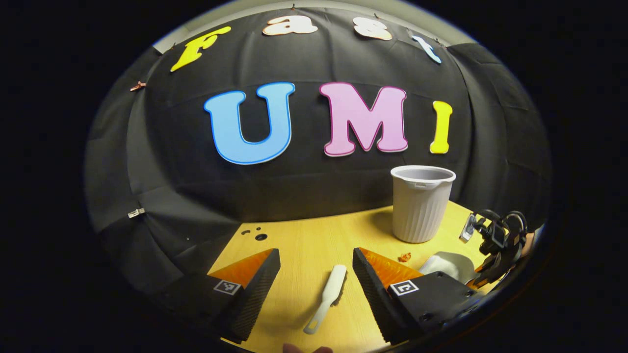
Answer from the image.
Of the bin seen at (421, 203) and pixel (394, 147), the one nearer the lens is the bin seen at (421, 203).
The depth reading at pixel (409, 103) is 45.6 cm.
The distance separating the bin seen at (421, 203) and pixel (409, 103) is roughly 43.3 cm.
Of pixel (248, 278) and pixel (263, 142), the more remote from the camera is pixel (263, 142).
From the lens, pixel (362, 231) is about 49.6 cm away.
